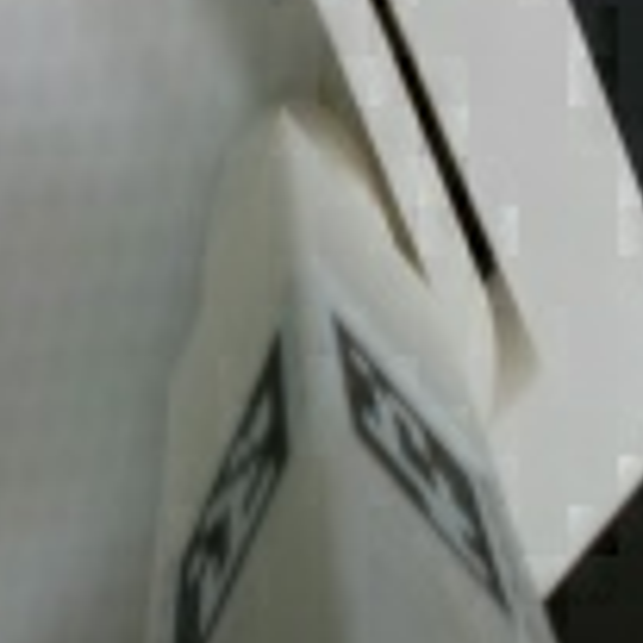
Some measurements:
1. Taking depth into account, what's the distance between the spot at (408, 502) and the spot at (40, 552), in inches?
4.6
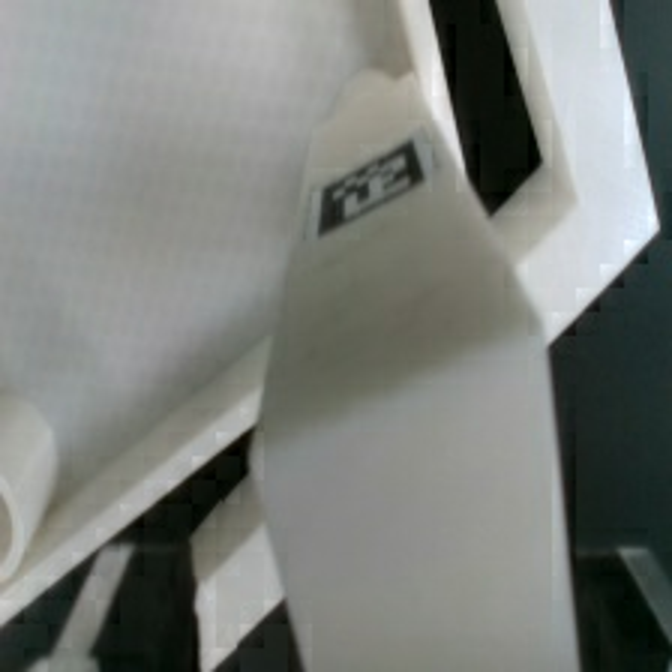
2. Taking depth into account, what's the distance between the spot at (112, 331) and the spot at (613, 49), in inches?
7.2
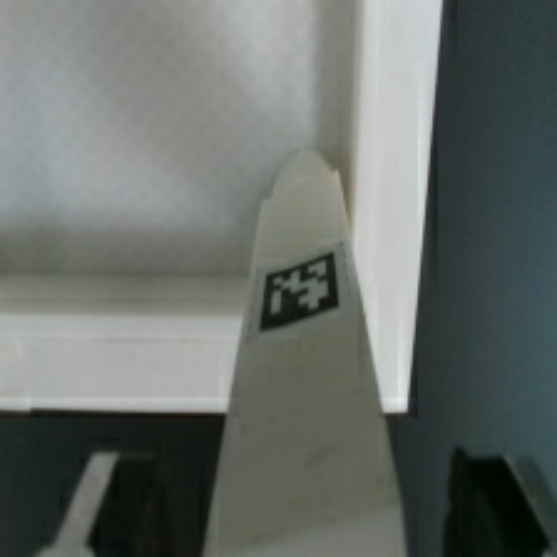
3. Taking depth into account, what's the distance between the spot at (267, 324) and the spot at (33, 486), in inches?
8.0
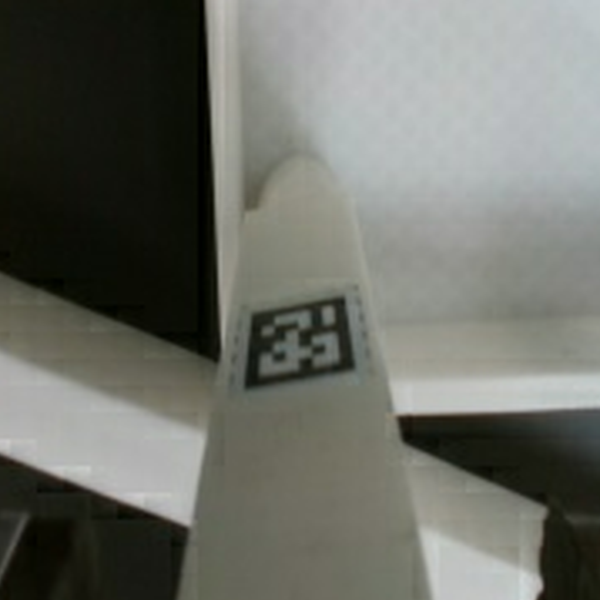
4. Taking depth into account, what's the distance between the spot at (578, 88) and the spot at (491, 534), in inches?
3.4
